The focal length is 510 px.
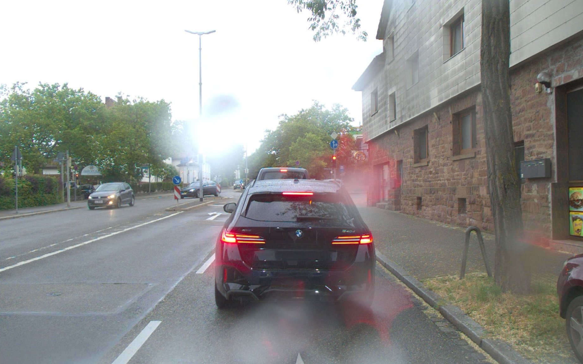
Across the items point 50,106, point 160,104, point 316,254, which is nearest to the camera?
point 316,254

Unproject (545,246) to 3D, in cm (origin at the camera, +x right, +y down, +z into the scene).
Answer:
(500, 120, 994)

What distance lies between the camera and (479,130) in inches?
528

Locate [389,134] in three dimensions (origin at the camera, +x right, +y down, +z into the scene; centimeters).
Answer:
(438, -205, 2271)

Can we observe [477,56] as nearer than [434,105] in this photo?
Yes

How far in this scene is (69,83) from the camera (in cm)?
5621

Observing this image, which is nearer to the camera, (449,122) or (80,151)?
(449,122)

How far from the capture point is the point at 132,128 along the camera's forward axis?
57.1m

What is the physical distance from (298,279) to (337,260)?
450 millimetres

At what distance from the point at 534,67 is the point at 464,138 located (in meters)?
4.53

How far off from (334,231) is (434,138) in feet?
41.2

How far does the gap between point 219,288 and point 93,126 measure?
57.9 metres

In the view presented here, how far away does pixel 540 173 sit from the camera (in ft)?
33.3

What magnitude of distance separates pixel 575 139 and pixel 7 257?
11.2 m

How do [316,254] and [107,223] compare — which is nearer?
[316,254]

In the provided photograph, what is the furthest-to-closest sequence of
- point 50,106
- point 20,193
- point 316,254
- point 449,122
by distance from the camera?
point 50,106 → point 20,193 → point 449,122 → point 316,254

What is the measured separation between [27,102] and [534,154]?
54565mm

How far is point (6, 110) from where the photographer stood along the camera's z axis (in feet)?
170

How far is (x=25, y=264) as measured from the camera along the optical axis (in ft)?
29.9

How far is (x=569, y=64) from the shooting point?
9.36 meters

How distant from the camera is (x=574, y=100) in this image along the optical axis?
969cm

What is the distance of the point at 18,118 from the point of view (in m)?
51.5

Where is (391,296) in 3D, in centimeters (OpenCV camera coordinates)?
(103, 113, 526)
